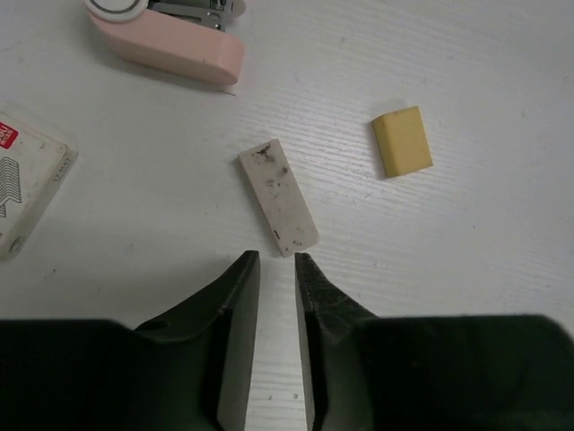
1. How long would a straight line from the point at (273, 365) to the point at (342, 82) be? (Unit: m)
0.150 m
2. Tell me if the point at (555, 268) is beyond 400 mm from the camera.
nope
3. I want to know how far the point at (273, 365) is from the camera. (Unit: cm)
17.8 cm
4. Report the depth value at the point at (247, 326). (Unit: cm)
12.1 cm
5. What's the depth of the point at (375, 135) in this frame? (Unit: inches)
7.3 in
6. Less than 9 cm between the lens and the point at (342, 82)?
nope
